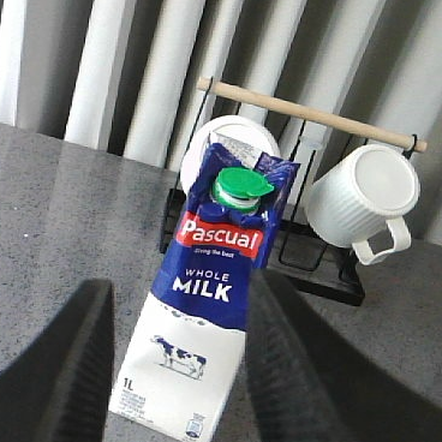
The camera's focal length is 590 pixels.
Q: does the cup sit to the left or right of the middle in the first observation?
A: Right
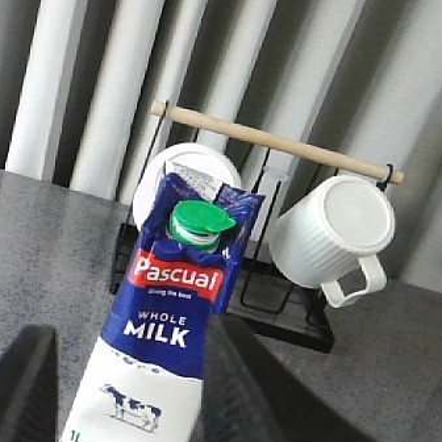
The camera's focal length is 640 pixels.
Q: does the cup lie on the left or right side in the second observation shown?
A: Right
